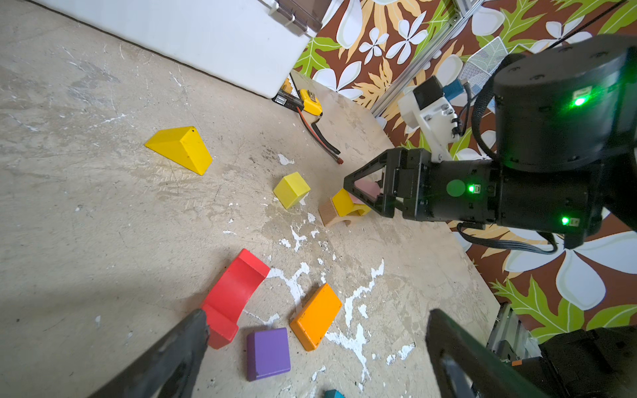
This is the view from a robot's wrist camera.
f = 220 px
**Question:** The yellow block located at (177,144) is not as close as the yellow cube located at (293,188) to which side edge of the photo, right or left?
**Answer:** right

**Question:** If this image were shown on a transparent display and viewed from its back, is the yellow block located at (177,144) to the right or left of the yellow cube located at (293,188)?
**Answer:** right

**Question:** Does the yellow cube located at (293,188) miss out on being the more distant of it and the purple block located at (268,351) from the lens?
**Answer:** no

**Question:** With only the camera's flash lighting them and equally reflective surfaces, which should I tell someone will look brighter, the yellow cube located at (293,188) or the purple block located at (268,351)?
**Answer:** the purple block

